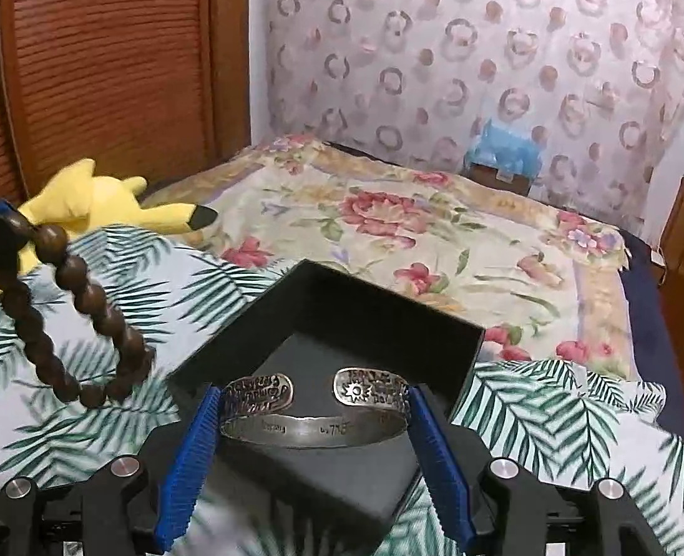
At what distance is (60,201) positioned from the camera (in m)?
0.547

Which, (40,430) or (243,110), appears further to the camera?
(243,110)

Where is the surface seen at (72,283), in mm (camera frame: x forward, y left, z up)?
(108, 91, -1)

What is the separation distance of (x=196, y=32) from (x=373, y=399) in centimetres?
133.5

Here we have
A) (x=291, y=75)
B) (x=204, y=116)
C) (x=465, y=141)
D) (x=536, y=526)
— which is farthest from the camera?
(x=291, y=75)

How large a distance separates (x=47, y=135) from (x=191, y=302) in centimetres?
80.5

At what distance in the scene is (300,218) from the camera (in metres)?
1.008

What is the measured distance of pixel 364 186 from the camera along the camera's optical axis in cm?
121.2

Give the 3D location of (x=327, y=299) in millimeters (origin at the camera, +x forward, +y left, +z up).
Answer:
(258, 9, -15)

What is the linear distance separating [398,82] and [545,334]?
61.35 inches

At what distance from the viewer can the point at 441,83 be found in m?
1.707

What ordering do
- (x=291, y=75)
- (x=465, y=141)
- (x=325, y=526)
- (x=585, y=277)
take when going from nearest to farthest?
(x=325, y=526) < (x=585, y=277) < (x=465, y=141) < (x=291, y=75)

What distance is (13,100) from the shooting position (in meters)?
0.565

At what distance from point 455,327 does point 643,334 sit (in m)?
0.845

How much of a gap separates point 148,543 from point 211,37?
1403 mm

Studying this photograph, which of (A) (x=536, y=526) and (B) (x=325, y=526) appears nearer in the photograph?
(A) (x=536, y=526)

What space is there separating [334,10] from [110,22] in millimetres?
1330

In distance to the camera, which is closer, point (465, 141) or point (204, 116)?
point (204, 116)

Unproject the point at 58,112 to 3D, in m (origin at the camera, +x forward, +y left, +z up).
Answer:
(0.700, 0.691, 0.429)

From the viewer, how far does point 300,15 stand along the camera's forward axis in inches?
68.99

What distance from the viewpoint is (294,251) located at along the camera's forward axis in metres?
0.866

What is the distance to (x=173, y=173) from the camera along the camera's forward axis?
116.2cm

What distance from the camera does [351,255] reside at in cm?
87.2
